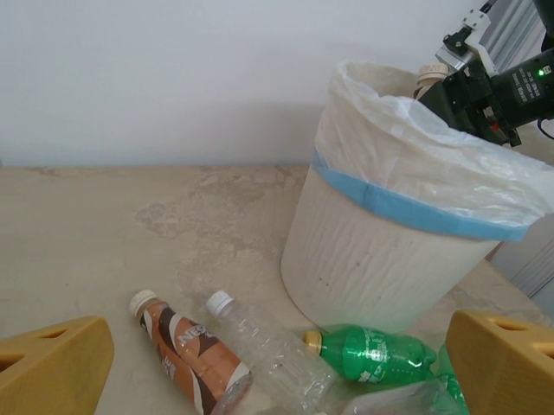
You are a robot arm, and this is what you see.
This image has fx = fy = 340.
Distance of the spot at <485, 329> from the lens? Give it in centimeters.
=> Approx. 7.7 cm.
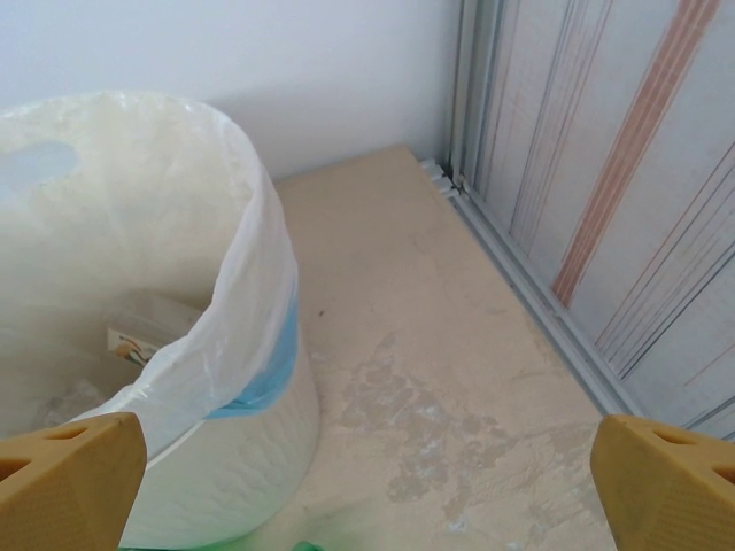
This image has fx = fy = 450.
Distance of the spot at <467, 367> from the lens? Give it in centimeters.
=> Approx. 48.2 cm.
